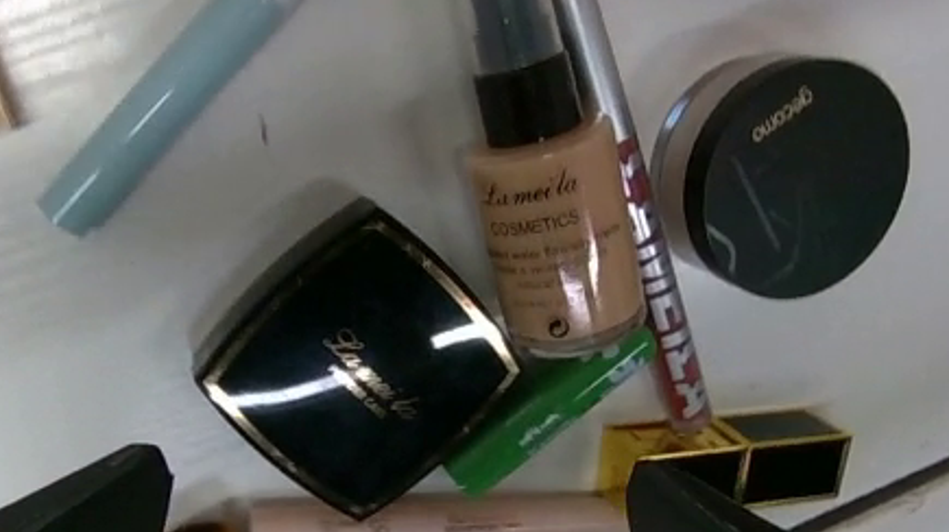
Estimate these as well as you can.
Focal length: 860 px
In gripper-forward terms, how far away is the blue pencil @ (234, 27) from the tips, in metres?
It's 0.09 metres.
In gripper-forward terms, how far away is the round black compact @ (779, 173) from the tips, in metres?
It's 0.09 metres.
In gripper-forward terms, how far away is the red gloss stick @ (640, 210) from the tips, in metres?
It's 0.10 metres.
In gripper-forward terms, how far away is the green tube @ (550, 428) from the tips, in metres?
It's 0.06 metres.
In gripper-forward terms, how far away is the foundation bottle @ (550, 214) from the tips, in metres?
It's 0.07 metres.
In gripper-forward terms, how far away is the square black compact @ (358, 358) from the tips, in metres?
It's 0.05 metres.
